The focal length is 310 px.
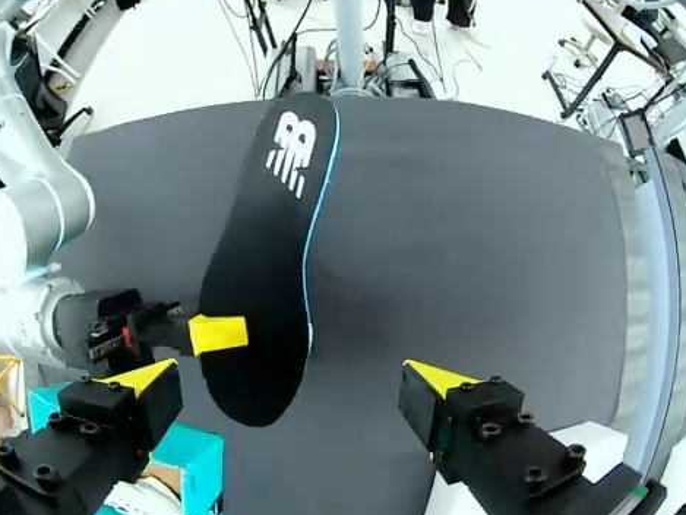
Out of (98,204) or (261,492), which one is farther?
(98,204)

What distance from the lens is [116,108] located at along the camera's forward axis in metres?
1.59

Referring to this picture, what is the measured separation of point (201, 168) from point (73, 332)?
460mm

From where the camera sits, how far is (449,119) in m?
0.57

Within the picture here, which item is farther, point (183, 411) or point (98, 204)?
point (98, 204)

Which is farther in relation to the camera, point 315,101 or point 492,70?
point 492,70

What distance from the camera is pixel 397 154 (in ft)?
1.82

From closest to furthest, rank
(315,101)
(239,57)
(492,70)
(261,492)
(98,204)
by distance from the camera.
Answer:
(315,101), (261,492), (98,204), (492,70), (239,57)

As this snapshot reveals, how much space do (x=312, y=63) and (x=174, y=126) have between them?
821 mm

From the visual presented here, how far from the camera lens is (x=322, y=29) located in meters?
1.59

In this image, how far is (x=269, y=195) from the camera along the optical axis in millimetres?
202

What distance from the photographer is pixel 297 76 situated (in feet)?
3.55

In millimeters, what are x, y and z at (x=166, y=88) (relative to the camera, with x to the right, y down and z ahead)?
(-1147, -1151, 1599)

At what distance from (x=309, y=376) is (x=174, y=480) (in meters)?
0.38

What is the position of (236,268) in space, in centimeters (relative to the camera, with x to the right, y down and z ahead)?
(-7.4, 0.8, 20.7)

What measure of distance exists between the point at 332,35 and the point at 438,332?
1.85 metres

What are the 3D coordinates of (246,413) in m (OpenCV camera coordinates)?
(-0.073, 0.126, 0.217)

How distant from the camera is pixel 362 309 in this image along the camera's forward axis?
19.86 inches

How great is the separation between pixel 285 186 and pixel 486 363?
0.47m

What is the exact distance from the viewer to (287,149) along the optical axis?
0.659ft

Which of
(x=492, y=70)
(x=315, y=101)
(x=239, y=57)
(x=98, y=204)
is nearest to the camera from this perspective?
(x=315, y=101)

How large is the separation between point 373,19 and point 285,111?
2.04 meters

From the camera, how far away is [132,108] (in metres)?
1.58
